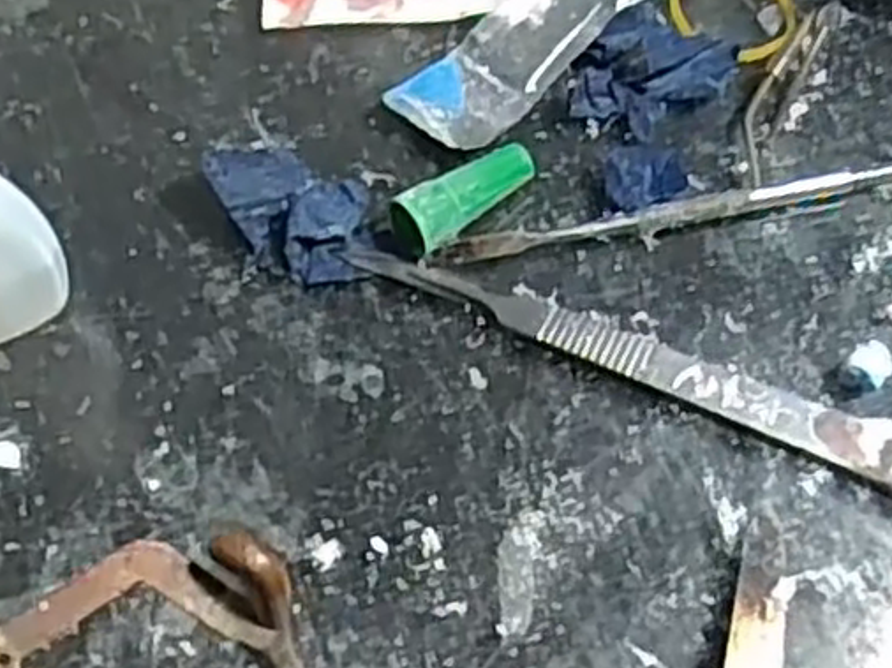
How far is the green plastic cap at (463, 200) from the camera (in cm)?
25.7
